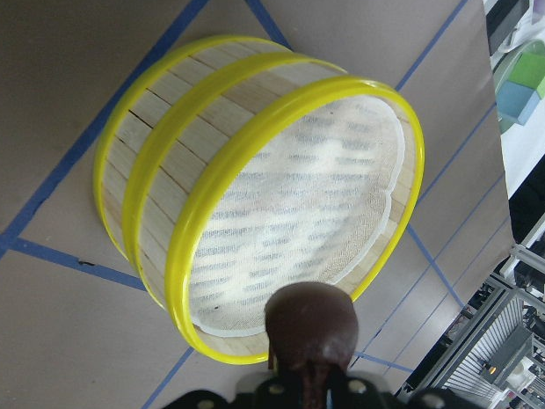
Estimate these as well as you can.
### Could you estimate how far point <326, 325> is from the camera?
13.2 centimetres.

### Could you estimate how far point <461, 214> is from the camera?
79.3 centimetres.

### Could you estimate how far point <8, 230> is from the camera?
27.0 centimetres.

